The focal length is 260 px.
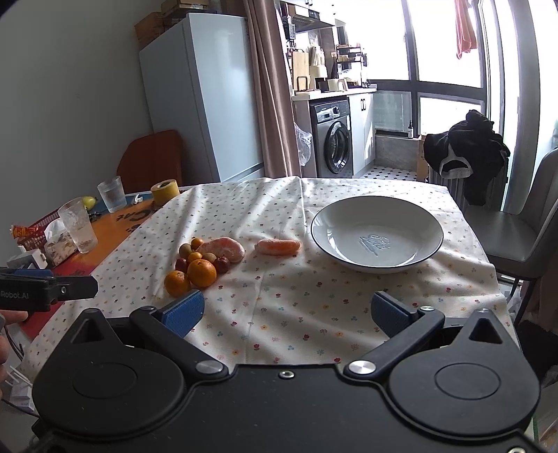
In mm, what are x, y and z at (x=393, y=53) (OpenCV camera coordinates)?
(1160, -1924, 2165)

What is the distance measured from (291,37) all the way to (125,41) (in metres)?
1.103

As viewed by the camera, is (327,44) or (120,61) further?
(327,44)

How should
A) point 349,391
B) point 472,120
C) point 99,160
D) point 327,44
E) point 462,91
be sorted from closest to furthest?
point 349,391
point 472,120
point 99,160
point 462,91
point 327,44

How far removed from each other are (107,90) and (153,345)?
5.180ft

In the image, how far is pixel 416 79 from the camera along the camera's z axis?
84.89 inches

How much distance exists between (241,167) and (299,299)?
1.090 meters

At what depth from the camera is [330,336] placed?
0.884ft

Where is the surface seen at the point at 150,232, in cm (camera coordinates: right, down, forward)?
(-31.2, 0.6, 53.8)

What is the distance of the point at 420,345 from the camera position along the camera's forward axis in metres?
0.067

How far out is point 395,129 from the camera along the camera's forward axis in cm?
260.8

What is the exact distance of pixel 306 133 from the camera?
1595mm

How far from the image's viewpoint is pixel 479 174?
3.126 ft

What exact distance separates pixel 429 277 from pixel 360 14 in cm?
310.3

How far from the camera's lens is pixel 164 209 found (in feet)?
2.013

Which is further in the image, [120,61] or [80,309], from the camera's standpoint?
[120,61]

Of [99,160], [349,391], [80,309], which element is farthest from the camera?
[99,160]

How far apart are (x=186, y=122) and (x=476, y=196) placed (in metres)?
1.481

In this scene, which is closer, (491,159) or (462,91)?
(491,159)

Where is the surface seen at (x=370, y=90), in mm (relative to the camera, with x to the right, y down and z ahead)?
(861, -1441, 2297)

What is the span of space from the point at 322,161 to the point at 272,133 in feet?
2.024

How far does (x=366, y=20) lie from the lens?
2.085 meters

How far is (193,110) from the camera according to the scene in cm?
107.6
